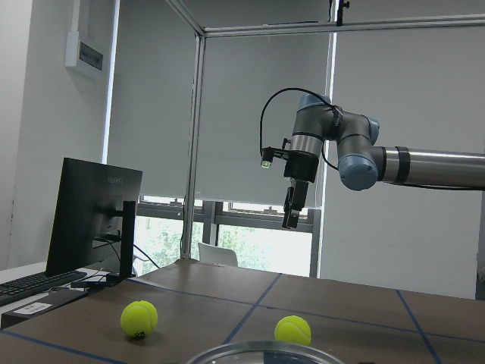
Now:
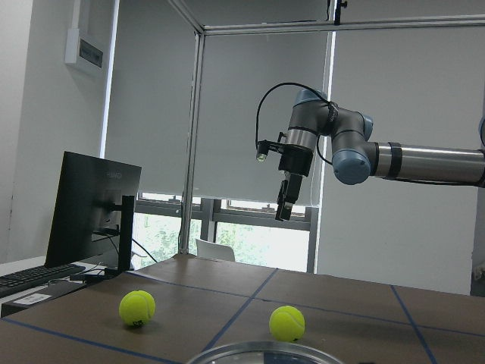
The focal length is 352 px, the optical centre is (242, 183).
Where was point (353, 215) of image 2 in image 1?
[356, 217]
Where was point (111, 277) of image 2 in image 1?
[113, 284]
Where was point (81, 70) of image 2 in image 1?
[81, 74]
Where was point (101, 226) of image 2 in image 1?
[102, 232]
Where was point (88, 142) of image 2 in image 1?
[89, 147]
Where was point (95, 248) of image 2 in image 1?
[96, 254]
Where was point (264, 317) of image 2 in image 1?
[268, 326]
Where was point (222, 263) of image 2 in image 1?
[225, 268]
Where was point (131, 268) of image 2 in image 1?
[133, 275]
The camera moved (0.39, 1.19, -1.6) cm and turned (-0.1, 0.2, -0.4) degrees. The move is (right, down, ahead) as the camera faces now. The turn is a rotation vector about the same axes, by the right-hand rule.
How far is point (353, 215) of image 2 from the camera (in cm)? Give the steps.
Match in image 1: (356, 217)
Lens distortion: small
With the camera's turn undone = (356, 217) rotated by (0.1, -0.2, 0.4) degrees = (354, 217)
Shift in y = 217 - 215 = 2 px, too small to triangulate
Depth: about 233.0 cm
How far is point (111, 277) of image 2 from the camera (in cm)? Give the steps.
Match in image 1: (113, 284)
Lens distortion: small
With the camera's turn undone = (113, 284) rotated by (0.1, -0.2, 0.4) degrees = (111, 283)
Shift in y = 283 - 277 = 6 px, too small to triangulate
Depth: about 119.0 cm
